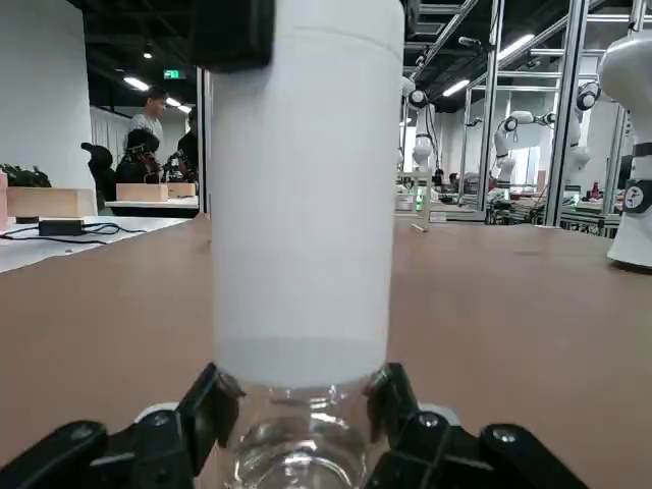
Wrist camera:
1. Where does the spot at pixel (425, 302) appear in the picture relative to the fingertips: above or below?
above
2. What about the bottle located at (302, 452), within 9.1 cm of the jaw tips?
yes
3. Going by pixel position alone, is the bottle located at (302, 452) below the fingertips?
yes
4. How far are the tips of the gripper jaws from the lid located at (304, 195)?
roughly 8.6 cm
